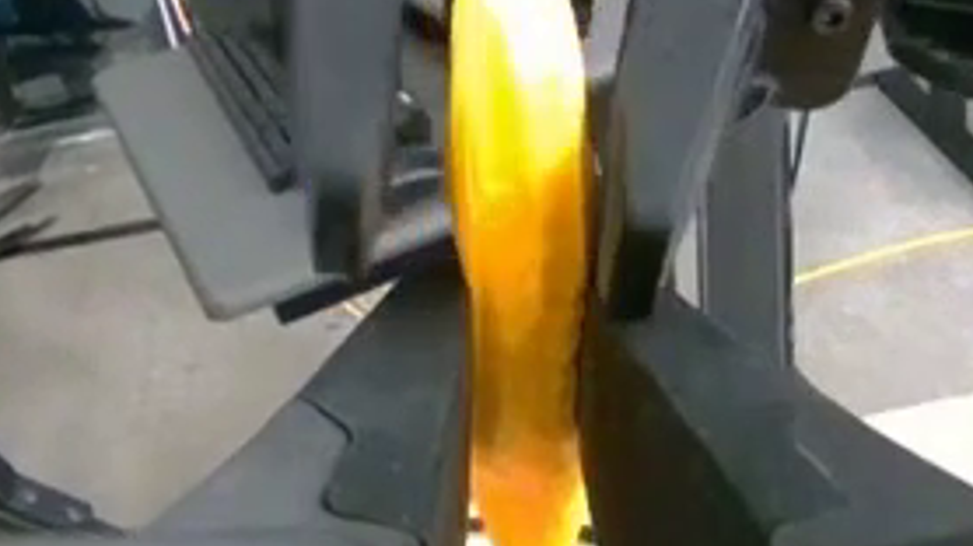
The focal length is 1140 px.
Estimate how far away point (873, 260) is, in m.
2.379
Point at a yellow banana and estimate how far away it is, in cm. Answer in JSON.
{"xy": [516, 40], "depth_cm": 10.3}
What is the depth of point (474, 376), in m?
0.103
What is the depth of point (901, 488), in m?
0.062
